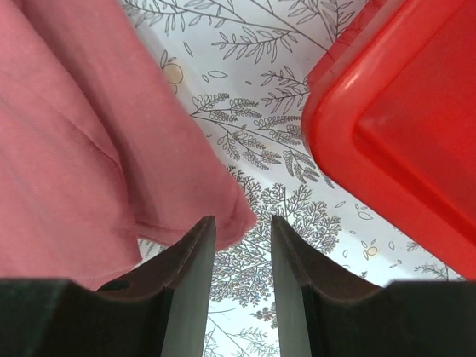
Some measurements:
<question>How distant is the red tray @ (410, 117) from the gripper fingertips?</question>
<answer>Estimated at 11.3 centimeters.</answer>
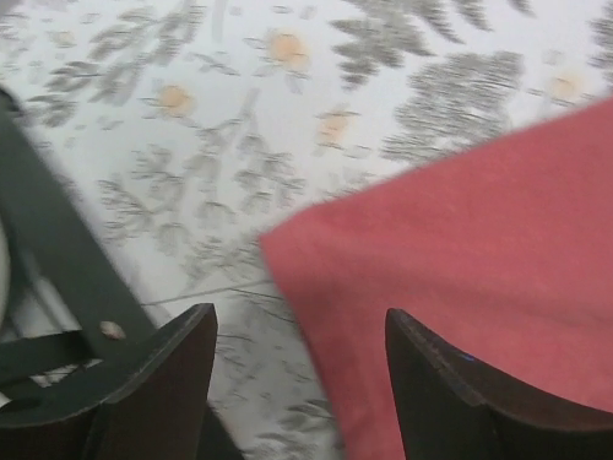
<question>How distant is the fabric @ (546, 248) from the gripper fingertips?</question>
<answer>Estimated at 11.7 centimeters.</answer>
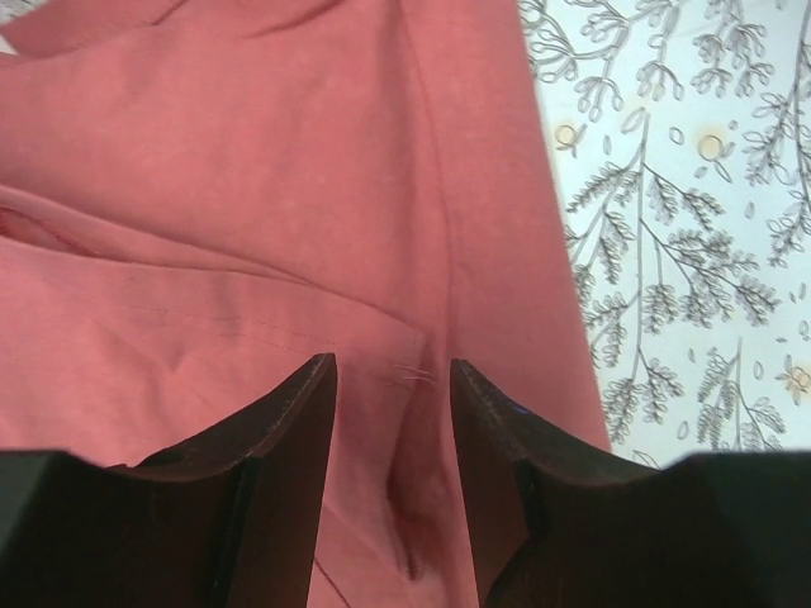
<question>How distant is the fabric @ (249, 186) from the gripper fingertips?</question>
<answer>Estimated at 7.9 centimeters.</answer>
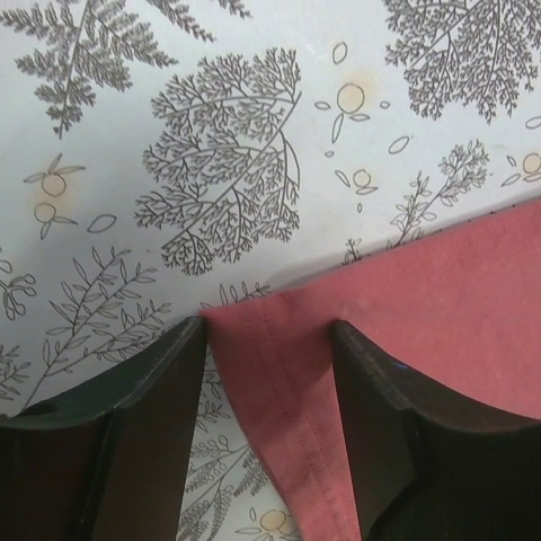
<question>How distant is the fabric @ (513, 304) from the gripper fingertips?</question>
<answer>Estimated at 9.5 centimeters.</answer>
